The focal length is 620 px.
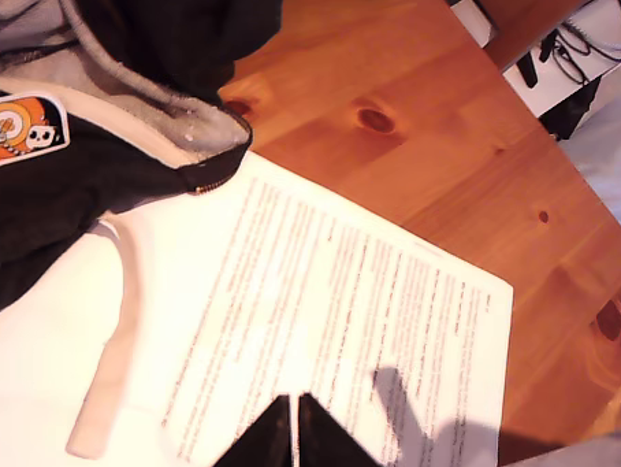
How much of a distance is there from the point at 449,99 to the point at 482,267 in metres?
0.14

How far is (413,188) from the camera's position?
17.75 inches

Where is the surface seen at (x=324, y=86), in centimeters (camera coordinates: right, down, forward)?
(1.0, -10.4, 45.4)

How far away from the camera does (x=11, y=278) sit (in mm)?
287

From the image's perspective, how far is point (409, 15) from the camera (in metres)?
0.53

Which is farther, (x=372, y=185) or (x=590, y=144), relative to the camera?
(x=590, y=144)

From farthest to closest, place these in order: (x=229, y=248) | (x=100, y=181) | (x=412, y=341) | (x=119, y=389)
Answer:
(x=412, y=341), (x=229, y=248), (x=100, y=181), (x=119, y=389)

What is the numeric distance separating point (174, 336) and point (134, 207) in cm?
7.7

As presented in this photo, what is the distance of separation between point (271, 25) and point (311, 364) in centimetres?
19.8

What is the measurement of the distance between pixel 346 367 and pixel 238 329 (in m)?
0.07

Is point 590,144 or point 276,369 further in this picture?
point 590,144

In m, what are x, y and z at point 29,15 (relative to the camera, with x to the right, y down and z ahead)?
(-0.140, -0.108, 0.309)

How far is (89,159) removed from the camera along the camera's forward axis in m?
0.34

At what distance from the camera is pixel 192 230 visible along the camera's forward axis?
355 mm

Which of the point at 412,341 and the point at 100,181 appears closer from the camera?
the point at 100,181

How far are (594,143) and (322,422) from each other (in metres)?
1.68

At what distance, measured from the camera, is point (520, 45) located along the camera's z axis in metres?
0.61

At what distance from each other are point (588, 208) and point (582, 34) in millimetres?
1004

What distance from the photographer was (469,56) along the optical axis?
1.786 ft

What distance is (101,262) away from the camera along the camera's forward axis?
32.1 centimetres

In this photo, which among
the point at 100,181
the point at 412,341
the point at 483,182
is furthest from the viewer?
the point at 483,182

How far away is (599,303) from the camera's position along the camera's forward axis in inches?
19.18

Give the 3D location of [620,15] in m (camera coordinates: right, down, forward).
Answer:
(0.702, -0.492, 1.498)
